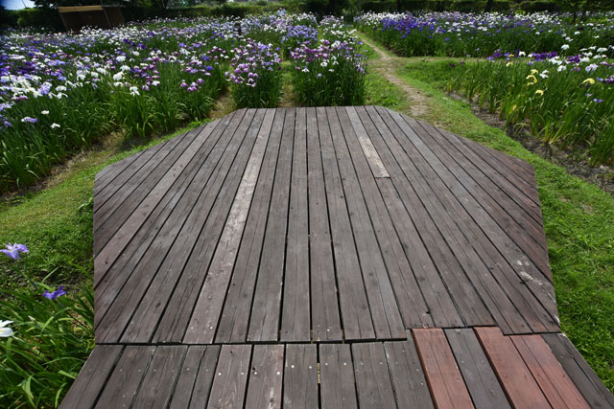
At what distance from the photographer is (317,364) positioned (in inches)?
57.9

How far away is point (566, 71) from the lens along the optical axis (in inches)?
181

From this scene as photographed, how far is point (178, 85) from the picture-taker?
5.23 metres

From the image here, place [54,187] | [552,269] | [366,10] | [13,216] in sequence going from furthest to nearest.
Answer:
[366,10]
[54,187]
[13,216]
[552,269]

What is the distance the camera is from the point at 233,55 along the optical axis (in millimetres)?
7555

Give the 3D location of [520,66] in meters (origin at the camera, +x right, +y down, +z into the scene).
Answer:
(4.31, -2.79, 5.74)

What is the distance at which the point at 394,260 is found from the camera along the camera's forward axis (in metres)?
2.06

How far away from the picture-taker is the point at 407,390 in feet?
4.50

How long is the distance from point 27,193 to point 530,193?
5.74 m

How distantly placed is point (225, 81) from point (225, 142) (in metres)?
3.07

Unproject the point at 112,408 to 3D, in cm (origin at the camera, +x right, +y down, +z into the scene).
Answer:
(-90, 95, 132)

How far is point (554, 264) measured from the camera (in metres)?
2.36

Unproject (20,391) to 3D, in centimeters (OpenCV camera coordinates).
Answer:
(-140, 91, 139)

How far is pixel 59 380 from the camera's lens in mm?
1492

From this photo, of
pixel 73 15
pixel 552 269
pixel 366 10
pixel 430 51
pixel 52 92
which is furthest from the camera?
pixel 366 10

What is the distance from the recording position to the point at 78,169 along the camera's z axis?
4.09 m

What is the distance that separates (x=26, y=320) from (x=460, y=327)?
2.55 metres

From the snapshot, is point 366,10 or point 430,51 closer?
point 430,51

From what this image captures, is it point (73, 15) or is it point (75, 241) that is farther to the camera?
point (73, 15)

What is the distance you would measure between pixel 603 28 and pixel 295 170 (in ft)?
38.8

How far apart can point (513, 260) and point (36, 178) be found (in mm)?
5437

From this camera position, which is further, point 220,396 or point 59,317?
point 59,317

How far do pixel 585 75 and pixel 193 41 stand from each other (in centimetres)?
894
